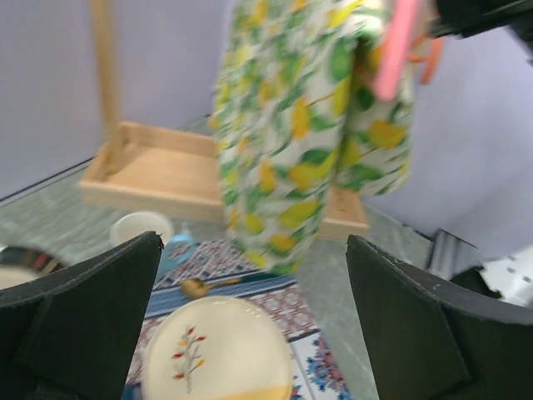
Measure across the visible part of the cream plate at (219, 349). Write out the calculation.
Real size ≈ 20.5 cm
Edge pixels: (146, 348), (288, 348)
Size in the image = 288 - 146 = 142 px
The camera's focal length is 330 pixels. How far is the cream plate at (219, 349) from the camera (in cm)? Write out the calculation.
Distance from the camera = focal length · real size / size in the image = 330 · 20.5 / 142 = 47.6 cm
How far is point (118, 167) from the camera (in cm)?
69.9
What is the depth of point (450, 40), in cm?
61.1
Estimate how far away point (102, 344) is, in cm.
9.8
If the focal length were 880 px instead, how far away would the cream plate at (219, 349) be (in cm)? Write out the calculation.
Distance from the camera = focal length · real size / size in the image = 880 · 20.5 / 142 = 127.0 cm
